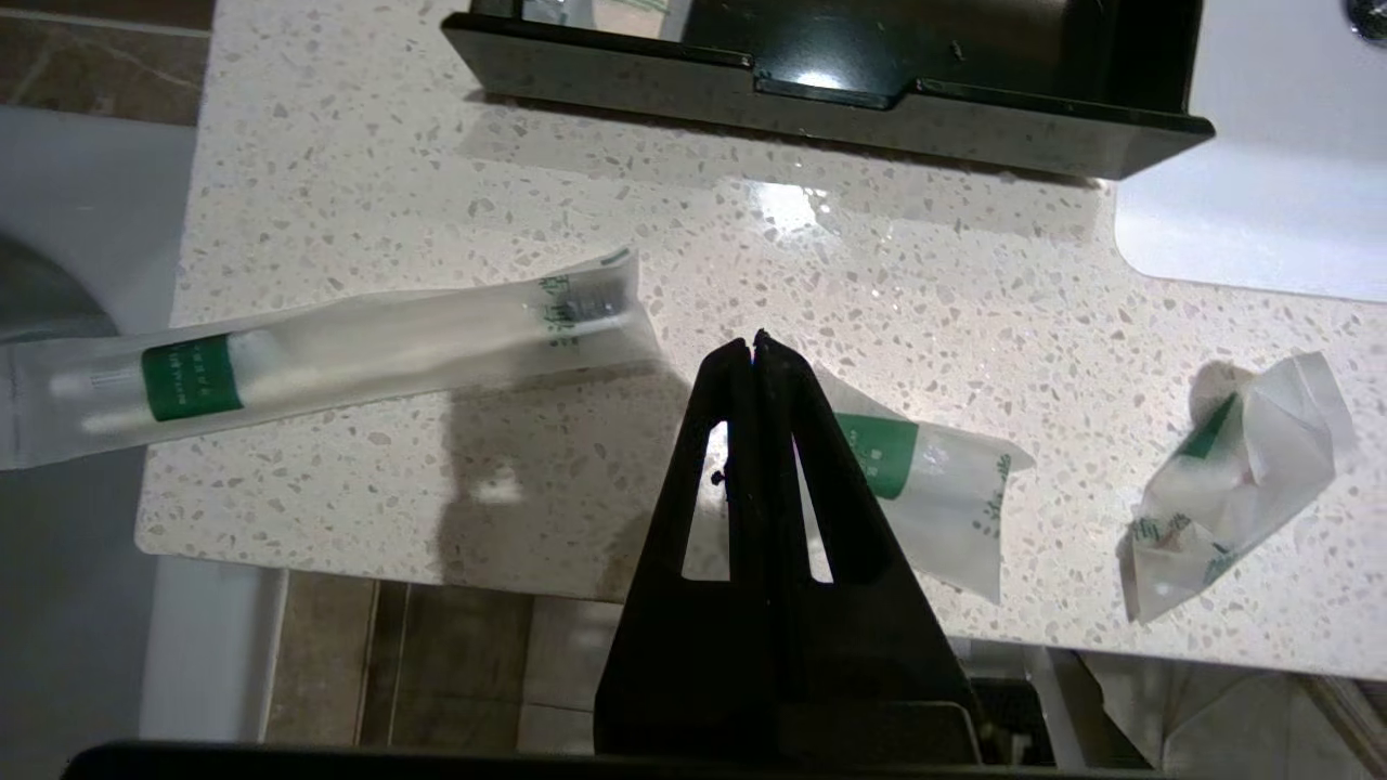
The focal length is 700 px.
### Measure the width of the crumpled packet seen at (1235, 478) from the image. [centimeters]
Around 4.1 centimeters, I'd say.

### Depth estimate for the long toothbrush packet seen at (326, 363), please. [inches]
The camera is 8.6 inches from the long toothbrush packet seen at (326, 363).

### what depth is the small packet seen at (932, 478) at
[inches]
About 7.6 inches.

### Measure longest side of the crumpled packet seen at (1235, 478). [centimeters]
I'd put the crumpled packet seen at (1235, 478) at 8.7 centimeters.

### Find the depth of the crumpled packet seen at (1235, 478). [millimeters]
Looks like 217 millimeters.

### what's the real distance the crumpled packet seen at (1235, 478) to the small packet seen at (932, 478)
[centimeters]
Approximately 10.6 centimeters.

